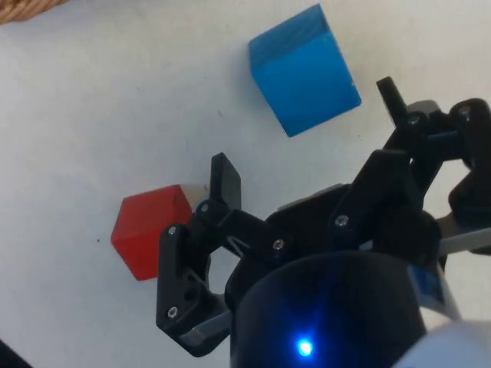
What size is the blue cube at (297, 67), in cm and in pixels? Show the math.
Real size ≈ 6.7 cm
Edge pixels: (278, 24), (323, 121)
Apparent size = √((323 − 278)² + (121 − 24)²) = 107 px
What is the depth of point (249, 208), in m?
0.387
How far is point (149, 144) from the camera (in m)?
0.348
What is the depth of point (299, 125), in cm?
27.6
